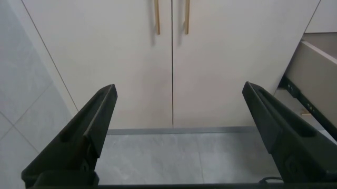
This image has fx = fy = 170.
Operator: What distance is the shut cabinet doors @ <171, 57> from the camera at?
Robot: 22.6 inches
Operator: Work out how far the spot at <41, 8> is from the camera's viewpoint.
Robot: 18.4 inches
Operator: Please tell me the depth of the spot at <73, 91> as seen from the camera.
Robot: 26.2 inches
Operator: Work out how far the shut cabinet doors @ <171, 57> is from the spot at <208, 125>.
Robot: 15.8 inches
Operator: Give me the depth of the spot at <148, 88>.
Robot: 26.1 inches
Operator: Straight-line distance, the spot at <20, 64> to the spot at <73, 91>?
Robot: 7.6 inches
